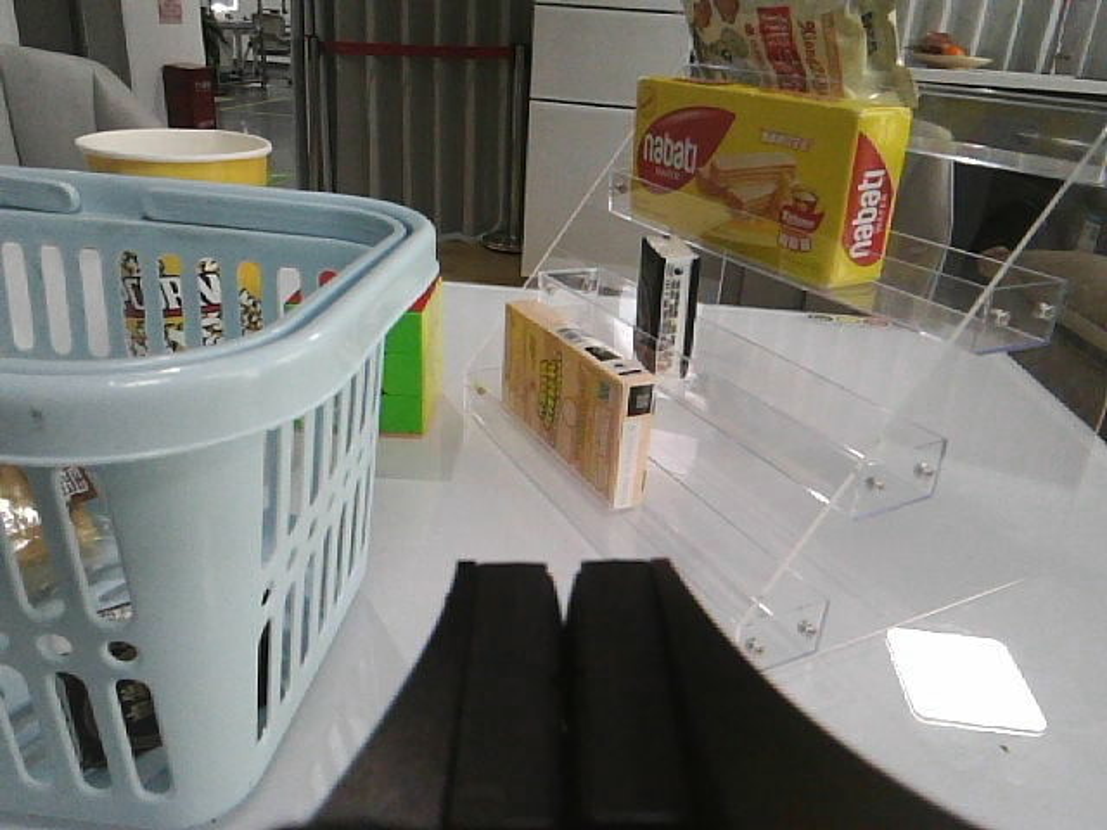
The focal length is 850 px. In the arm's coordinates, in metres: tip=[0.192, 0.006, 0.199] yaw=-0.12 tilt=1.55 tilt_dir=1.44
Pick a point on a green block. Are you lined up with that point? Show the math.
Green block: at (412, 363)
Where the gripper would land if lowered straight down: (570, 628)
Error right in the image ≈ -0.090 m
Error up in the image ≈ 0.425 m
Image right, in the arm's axes = (cos(yaw), sin(yaw)) = (cos(-0.12), sin(-0.12)) = (0.993, -0.120)
Image up, in the arm's axes = (-sin(yaw), cos(yaw)) = (0.120, 0.993)
Move = error right · image right + error up · image up = -0.090 · (0.993, -0.120) + 0.425 · (0.120, 0.993) = (-0.038, 0.433) m
Goal = tip + move = (0.192, 0.006) + (-0.038, 0.433) = (0.154, 0.439) m
Distance to move = √((-0.038)² + 0.433²) = 0.435 m
Lined up (within 0.02 m)? 0.435 ≥ 0.02, so no
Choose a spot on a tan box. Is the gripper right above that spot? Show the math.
Tan box: at (580, 398)
Where the gripper would land if lowered straight down: (570, 628)
Error right in the image ≈ 0.018 m
Error up in the image ≈ 0.375 m
Image right, in the arm's axes = (cos(yaw), sin(yaw)) = (cos(-0.12), sin(-0.12)) = (0.993, -0.120)
Image up, in the arm's axes = (-sin(yaw), cos(yaw)) = (0.120, 0.993)
Move = error right · image right + error up · image up = 0.018 · (0.993, -0.120) + 0.375 · (0.120, 0.993) = (0.063, 0.370) m
Goal = tip + move = (0.192, 0.006) + (0.063, 0.370) = (0.255, 0.376) m
Distance to move = √(0.063² + 0.370²) = 0.375 m
Lined up (within 0.02 m)? 0.375 ≥ 0.02, so no
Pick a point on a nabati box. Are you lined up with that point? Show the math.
Nabati box: at (770, 146)
Where the gripper would land if lowered straight down: (570, 628)
Error right in the image ≈ 0.117 m
Error up in the image ≈ 0.386 m
Image right, in the arm's axes = (cos(yaw), sin(yaw)) = (cos(-0.12), sin(-0.12)) = (0.993, -0.120)
Image up, in the arm's axes = (-sin(yaw), cos(yaw)) = (0.120, 0.993)
Move = error right · image right + error up · image up = 0.117 · (0.993, -0.120) + 0.386 · (0.120, 0.993) = (0.163, 0.369) m
Goal = tip + move = (0.192, 0.006) + (0.163, 0.369) = (0.355, 0.375) m
Distance to move = √(0.163² + 0.369²) = 0.403 m
Lined up (within 0.02 m)? 0.403 ≥ 0.02, so no
